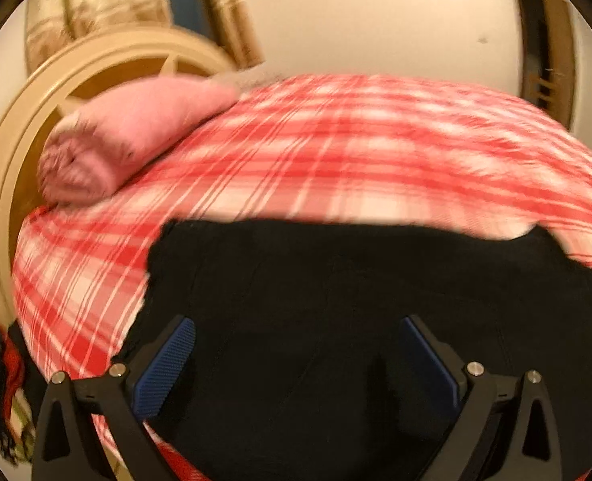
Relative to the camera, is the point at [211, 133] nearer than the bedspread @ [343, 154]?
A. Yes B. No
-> B. No
